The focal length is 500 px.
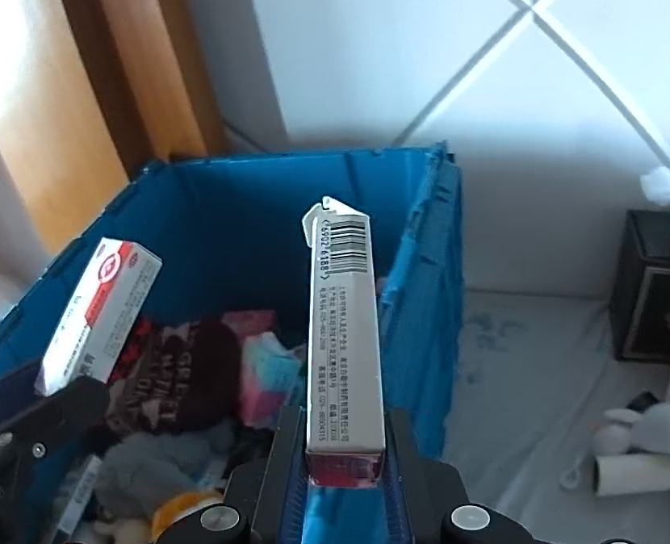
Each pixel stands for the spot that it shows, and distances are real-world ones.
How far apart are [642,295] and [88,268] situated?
1.938ft

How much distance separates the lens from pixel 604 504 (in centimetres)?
45.5

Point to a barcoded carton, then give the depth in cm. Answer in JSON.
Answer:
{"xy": [345, 331], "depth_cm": 12.2}

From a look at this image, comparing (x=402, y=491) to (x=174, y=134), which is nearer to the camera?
(x=402, y=491)

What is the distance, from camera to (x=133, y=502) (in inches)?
15.88

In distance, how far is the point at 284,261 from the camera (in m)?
0.696

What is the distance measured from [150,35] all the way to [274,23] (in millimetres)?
167

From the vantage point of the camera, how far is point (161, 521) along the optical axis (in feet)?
1.179

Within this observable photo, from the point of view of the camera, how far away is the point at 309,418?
0.104 metres

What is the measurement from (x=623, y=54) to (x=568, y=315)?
389mm

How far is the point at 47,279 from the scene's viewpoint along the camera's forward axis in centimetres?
47.8

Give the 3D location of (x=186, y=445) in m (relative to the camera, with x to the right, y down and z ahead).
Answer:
(-0.146, 0.168, 0.451)

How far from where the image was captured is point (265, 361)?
498mm

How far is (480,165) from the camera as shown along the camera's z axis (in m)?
0.653

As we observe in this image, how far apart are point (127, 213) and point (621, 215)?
666 millimetres

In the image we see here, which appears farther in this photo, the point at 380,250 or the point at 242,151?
the point at 242,151

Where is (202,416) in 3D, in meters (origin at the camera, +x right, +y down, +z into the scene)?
(-0.133, 0.144, 0.469)

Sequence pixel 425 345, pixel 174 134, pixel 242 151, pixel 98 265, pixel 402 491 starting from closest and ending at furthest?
pixel 402 491 → pixel 98 265 → pixel 425 345 → pixel 174 134 → pixel 242 151
